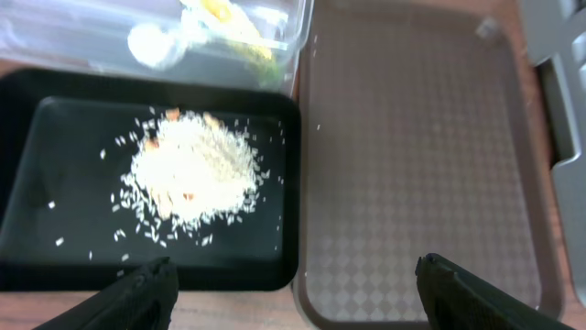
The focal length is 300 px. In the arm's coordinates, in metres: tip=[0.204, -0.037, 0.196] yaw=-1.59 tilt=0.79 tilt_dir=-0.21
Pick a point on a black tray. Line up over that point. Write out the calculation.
Black tray: pixel (68, 110)
Going straight down, the gripper lands at: (252, 264)
Error right in the image ≈ -0.192 m
Error up in the image ≈ 0.143 m
Image right, in the arm's axes = (cos(yaw), sin(yaw)) = (cos(-1.59), sin(-1.59)) = (-0.019, -1.000)
Image up, in the arm's axes = (-sin(yaw), cos(yaw)) = (1.000, -0.019)
Move = error right × image right + error up × image up = -0.192 × (-0.019, -1.000) + 0.143 × (1.000, -0.019) = (0.147, 0.189) m
New position = tip + move = (0.204, -0.037) + (0.147, 0.189) = (0.351, 0.152) m
Length of the move = √(0.147² + 0.189²) = 0.239 m
Already lined up (within 0.02 m)? 0.239 ≥ 0.02, so no
